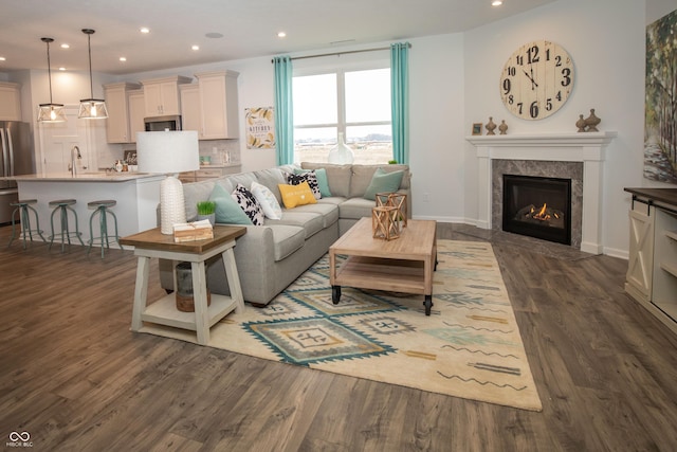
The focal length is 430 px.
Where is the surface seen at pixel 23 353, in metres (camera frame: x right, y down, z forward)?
(-1.91, 0.77, 2.60)

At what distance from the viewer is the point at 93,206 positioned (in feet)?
16.9

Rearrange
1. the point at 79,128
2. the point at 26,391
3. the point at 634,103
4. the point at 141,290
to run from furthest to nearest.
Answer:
the point at 79,128 > the point at 634,103 > the point at 141,290 > the point at 26,391

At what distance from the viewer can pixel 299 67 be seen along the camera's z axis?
6984 millimetres

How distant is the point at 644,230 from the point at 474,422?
2217 millimetres

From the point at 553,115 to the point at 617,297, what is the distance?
250 centimetres

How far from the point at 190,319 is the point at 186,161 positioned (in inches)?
41.0

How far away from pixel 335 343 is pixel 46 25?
5201 millimetres

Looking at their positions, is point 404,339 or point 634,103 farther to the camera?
point 634,103

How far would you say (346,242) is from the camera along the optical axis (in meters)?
3.29

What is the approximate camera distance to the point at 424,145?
648 cm

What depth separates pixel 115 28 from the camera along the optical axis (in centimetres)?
524

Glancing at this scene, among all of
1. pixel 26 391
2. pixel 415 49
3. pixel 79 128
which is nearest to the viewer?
pixel 26 391

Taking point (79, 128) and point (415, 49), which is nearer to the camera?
point (415, 49)

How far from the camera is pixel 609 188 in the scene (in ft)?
14.6

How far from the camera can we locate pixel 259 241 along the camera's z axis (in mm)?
3123

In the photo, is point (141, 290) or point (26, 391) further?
point (141, 290)

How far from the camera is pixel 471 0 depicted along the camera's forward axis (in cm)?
465

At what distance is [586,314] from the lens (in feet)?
9.78

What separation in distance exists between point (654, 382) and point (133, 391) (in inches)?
103

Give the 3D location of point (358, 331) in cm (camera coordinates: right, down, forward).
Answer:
(13, 69, 279)

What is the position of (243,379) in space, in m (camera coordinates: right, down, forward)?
(-0.50, 0.81, 2.27)

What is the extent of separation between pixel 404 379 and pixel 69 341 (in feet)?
7.03
